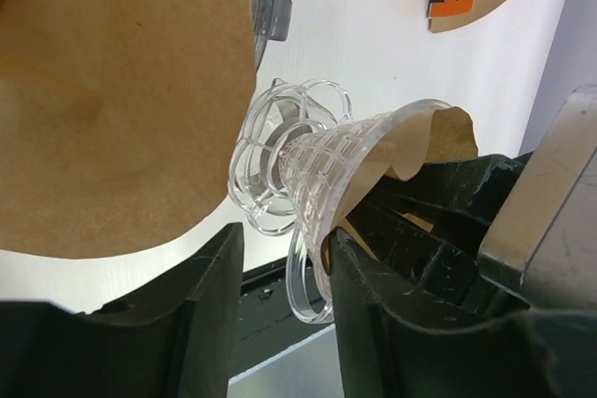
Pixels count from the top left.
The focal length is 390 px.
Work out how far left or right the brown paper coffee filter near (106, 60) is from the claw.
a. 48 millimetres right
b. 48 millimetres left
b

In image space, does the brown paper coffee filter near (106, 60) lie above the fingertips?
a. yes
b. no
a

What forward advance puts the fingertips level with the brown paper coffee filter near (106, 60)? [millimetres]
10 millimetres.

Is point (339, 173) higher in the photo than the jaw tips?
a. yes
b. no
a

